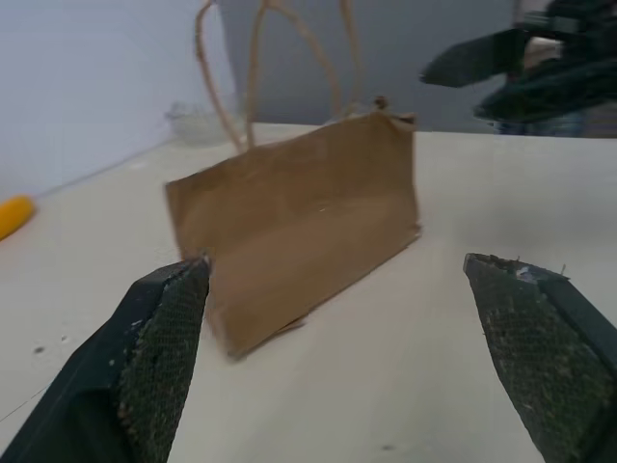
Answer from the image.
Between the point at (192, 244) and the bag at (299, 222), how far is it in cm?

About 7.8 cm.

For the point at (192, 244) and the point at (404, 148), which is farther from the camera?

The point at (404, 148).

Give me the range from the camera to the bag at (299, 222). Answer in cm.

About 28.0 cm.

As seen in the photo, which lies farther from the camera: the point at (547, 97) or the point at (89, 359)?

The point at (547, 97).

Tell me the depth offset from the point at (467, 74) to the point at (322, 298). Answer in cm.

About 4.4 cm.

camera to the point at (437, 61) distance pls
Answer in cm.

About 24.8 cm.

